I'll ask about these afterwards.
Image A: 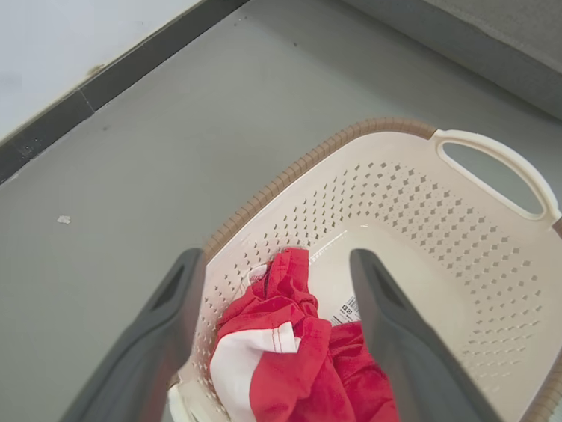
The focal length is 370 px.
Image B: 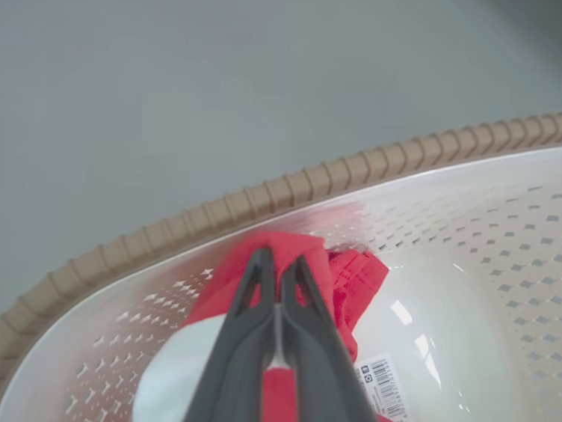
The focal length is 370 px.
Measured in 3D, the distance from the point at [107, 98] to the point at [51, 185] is 73 mm.
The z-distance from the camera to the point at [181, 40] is 271 mm.
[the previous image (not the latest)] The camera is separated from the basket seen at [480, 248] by 324 mm.
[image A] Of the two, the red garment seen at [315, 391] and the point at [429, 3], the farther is the point at [429, 3].
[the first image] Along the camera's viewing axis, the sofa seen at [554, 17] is 346 mm out.
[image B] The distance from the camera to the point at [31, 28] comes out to 278 mm.
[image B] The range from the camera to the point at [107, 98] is 264 mm.
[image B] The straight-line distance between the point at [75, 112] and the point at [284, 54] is 158 mm.
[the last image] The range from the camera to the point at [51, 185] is 254 mm.
